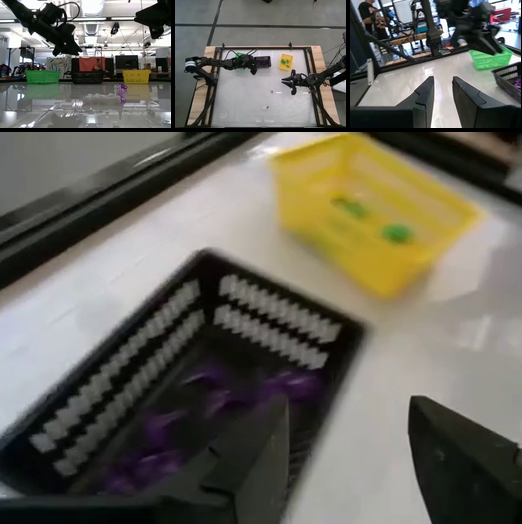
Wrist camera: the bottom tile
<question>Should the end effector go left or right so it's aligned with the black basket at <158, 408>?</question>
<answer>It's left for the black basket at <158, 408>.</answer>
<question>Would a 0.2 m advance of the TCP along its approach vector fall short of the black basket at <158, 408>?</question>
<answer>no</answer>
